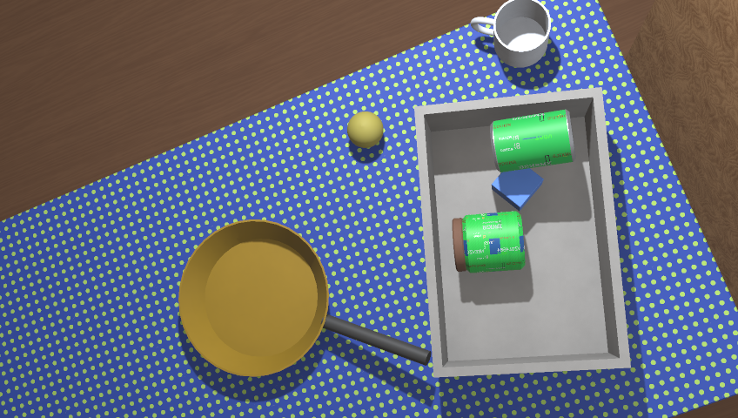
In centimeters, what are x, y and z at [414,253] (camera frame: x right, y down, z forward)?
(7.1, 6.9, 122.1)

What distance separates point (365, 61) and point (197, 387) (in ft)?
3.498

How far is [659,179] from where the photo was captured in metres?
1.173

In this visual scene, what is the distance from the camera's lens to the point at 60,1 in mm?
2210

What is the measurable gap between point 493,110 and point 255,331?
0.504 metres

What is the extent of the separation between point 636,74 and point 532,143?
35.44 inches

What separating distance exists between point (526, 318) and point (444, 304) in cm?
12.5

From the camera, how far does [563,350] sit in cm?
116.5

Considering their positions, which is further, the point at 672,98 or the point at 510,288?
the point at 672,98

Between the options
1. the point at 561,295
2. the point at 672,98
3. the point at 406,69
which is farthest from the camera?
the point at 672,98

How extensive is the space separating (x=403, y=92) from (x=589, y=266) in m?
0.393

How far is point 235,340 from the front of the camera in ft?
4.095

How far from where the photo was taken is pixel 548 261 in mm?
1183

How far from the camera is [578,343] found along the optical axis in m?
1.163

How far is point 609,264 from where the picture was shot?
41.79 inches

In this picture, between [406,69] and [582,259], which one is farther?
[406,69]

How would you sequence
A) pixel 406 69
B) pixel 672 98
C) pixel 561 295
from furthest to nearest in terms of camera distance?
pixel 672 98 > pixel 406 69 > pixel 561 295

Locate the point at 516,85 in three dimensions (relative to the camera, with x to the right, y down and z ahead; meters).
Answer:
(0.229, -0.191, 1.225)

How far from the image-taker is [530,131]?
3.552 feet

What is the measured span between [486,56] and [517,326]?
1.381 feet

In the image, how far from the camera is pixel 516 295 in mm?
1185

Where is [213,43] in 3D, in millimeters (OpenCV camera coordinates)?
(-418, -443, 2119)
